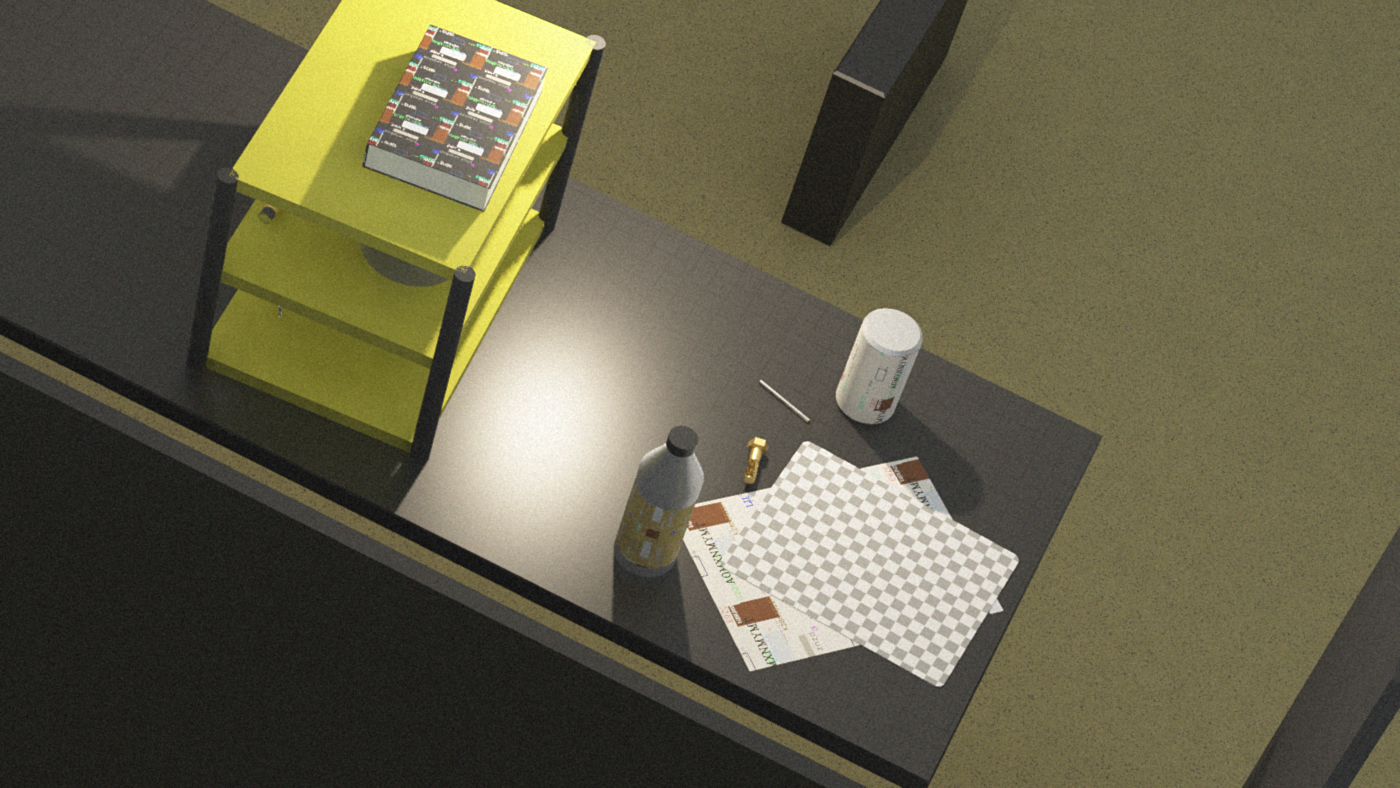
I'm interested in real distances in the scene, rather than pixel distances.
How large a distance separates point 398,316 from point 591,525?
296 millimetres

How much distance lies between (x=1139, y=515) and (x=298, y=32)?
1374 millimetres

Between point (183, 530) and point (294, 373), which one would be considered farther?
point (294, 373)

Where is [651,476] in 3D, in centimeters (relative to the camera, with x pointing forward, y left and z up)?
(345.0, 4.8, -8.2)

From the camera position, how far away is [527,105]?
3.487 meters

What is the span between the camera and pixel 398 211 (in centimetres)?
340.4

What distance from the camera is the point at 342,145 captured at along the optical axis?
344.4 centimetres

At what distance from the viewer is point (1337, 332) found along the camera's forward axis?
5038mm

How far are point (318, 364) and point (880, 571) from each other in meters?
0.621

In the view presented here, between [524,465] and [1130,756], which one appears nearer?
[524,465]

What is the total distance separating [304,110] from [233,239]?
0.513ft

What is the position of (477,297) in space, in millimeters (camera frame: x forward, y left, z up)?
(3536, 226, 98)

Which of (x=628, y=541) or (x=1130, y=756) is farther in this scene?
(x=1130, y=756)

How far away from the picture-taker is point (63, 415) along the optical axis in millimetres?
3180

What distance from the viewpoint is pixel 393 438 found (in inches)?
140.81

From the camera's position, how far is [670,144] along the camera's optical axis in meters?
4.987

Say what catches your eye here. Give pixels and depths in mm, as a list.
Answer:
- can [879, 366]: 3672 mm

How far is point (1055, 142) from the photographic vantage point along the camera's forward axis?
16.948 feet
